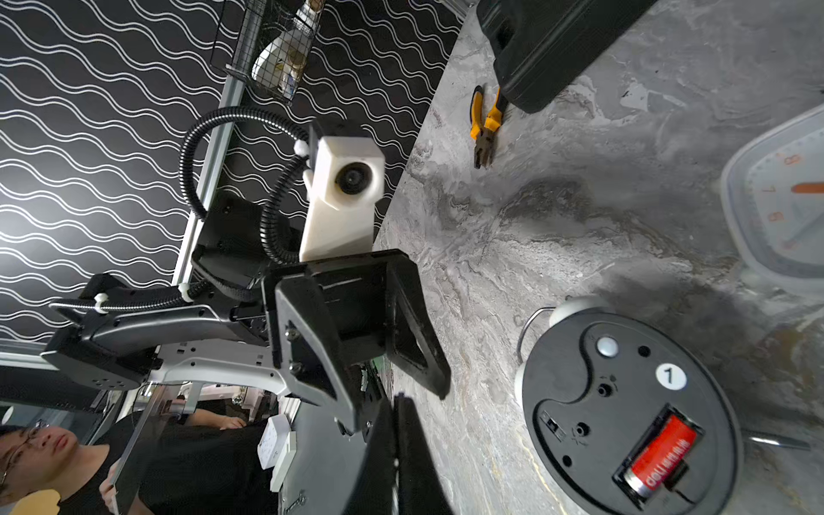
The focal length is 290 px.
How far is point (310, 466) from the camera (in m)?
0.710
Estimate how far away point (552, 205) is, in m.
0.322
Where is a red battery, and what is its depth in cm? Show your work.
Pixel: (659, 458)
Edges: (634, 490), (686, 424)
Apparent span = √((686 - 634)² + (490 - 424)²) = 84 px
True span ≈ 4.8 cm
Depth = focal length × true span / apparent span = 290 × 4.8 / 84 = 16.6 cm
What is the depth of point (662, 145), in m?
0.245
